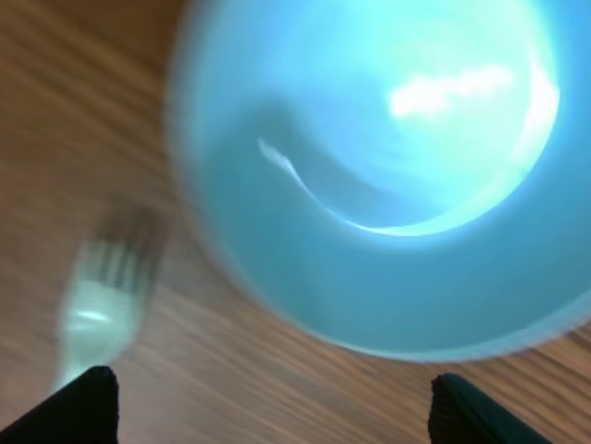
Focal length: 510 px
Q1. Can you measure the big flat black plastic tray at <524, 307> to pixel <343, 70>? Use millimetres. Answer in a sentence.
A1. I can't tell, because I don't see any big flat black plastic tray.

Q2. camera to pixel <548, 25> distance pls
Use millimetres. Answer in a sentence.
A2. The distance between the lens and pixel <548, 25> is 145 mm.

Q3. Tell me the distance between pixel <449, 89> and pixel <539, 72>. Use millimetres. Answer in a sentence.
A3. Between pixel <449, 89> and pixel <539, 72>, the distance is 26 mm.

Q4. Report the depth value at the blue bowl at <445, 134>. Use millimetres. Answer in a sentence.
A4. The camera sees the blue bowl at <445, 134> at a depth of 160 mm.

